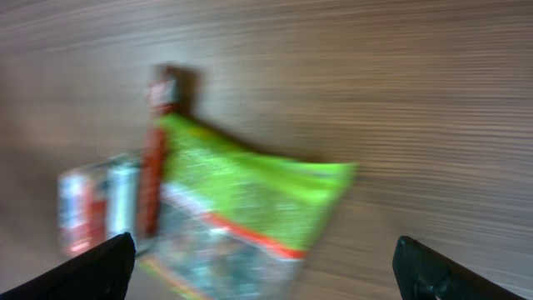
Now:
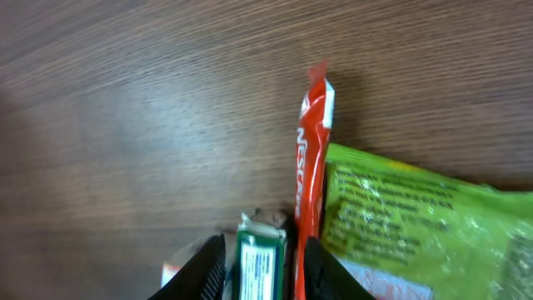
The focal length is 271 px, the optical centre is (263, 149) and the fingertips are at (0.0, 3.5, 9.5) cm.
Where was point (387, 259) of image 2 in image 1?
[193, 180]
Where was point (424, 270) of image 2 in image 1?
[206, 187]
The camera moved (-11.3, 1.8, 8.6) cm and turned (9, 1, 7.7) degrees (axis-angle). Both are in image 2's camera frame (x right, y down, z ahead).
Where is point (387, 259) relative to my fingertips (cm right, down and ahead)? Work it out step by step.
Same point in image 1: (193, 180)
Lens distortion: small
Corrected for the turn = (193, 180) rotated by (-9, -1, -7.7) degrees = (193, 234)
Shift in x = 193 - 387 = -194 px
Pixels from centre = 193 - 263 = -70 px
Depth = (focal length * move right - pixels from centre * move ahead) / shift = (271 * (-11.3) - (-70) * 8.6) / (-194) = (-3062.3 - (-602)) / (-194) = -2460.3 / (-194) = 12.7 cm
Right of the camera = (x - centre x) * depth / focal length = (387 - 263) * 12.7 / 271 = 5.8 cm
Down from the camera = (y - centre y) * depth / focal length = (259 - 149) * 12.7 / 271 = 5.2 cm
Offset = (right, down, depth) - fingertips = (5.8, 5.2, 12.7) - (0.0, 3.5, 9.5) = (5.8, 1.7, 3.2) cm
Is that point where the fingertips would close? no
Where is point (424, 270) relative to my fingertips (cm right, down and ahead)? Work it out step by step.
Same point in image 1: (206, 187)
Lens distortion: small
Corrected for the turn = (206, 187) rotated by (-9, -1, -7.7) degrees = (208, 240)
Shift in x = 208 - 424 = -216 px
Pixels from centre = 208 - 263 = -55 px
Depth = (focal length * move right - pixels from centre * move ahead) / shift = (271 * (-11.3) - (-55) * 8.6) / (-216) = (-3062.3 - (-473)) / (-216) = -2589.3 / (-216) = 12.0 cm
Right of the camera = (x - centre x) * depth / focal length = (424 - 263) * 12.0 / 271 = 7.1 cm
Down from the camera = (y - centre y) * depth / focal length = (270 - 149) * 12.0 / 271 = 5.4 cm
Offset = (right, down, depth) - fingertips = (7.1, 5.4, 12.0) - (0.0, 3.5, 9.5) = (7.1, 1.9, 2.5) cm
Is that point where the fingertips would close? no
